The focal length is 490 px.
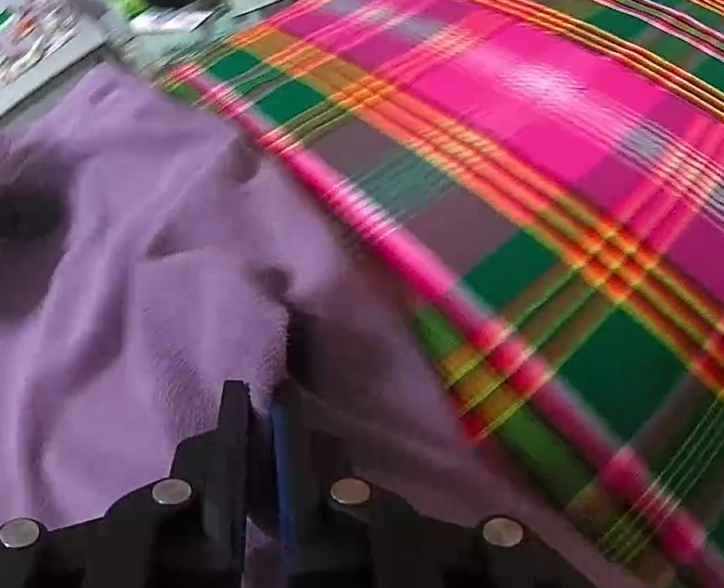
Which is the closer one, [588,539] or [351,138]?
[588,539]

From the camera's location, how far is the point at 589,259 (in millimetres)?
161

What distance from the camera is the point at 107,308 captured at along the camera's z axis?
0.549 feet

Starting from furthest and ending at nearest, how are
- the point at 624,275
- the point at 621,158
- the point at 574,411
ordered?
the point at 621,158
the point at 624,275
the point at 574,411

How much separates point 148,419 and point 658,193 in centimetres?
20.5

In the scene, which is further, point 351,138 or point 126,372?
point 351,138

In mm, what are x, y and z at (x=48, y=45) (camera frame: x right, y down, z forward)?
(-674, -559, 825)

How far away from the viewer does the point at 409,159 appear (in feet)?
0.672

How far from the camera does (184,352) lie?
5.59 inches

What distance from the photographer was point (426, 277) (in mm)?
170

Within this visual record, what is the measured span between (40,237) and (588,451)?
25.2cm

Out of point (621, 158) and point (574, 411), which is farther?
point (621, 158)

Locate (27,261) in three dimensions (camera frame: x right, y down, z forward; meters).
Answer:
(-0.162, -0.014, 0.200)

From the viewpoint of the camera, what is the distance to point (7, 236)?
0.201 meters

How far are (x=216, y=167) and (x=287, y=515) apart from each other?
0.152 meters

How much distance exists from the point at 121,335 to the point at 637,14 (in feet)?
1.109

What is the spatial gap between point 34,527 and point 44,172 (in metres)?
0.234

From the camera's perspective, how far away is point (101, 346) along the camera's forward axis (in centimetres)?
16.2

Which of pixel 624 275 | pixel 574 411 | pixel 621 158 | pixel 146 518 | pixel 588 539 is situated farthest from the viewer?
pixel 621 158

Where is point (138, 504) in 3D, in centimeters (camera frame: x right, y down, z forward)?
(-3.5, 3.6, 7.0)

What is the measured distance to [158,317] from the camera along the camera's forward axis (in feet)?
0.498

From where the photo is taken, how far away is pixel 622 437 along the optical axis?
126 mm

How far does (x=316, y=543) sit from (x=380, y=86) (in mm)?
225
